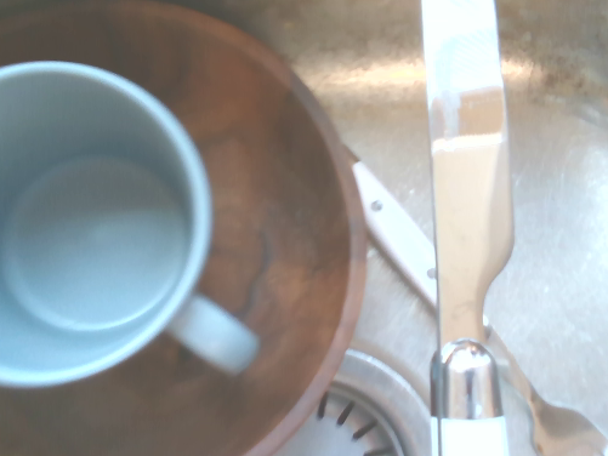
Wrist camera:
true distance the brown bowl @ (270, 277) to the surface at (549, 298):
118 mm
the brown bowl @ (270, 277) depth (from camera):
298 mm
the surface at (323, 235) depth:
283 mm
distance the surface at (169, 135) to the surface at (323, 235):
80 mm
Euclidean distance the surface at (563, 188) to the surface at (364, 104):
93 mm
lens-to-surface at (563, 188) distance:
318 mm
the surface at (364, 104) depth (from camera):
316 mm
depth at the surface at (570, 166):
320 mm
